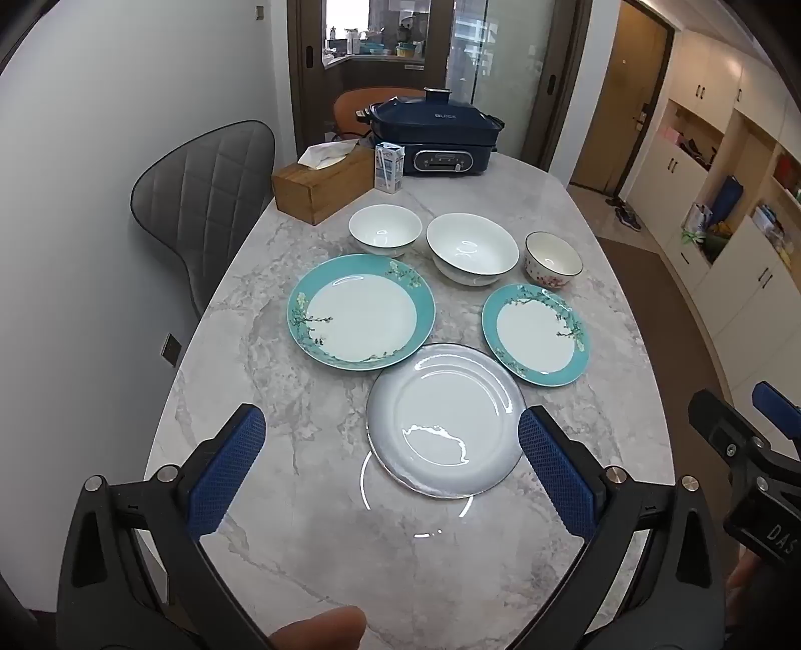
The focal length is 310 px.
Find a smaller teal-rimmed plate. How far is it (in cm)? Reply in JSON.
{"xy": [535, 333], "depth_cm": 49.4}
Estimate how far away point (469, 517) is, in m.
0.326
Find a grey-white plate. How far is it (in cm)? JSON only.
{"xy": [445, 420], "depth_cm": 39.6}
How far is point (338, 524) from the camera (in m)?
0.318
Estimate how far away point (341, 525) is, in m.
0.318
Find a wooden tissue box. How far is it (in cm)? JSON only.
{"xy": [323, 182], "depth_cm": 58.1}
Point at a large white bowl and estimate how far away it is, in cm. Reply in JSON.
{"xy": [472, 249], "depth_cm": 60.8}
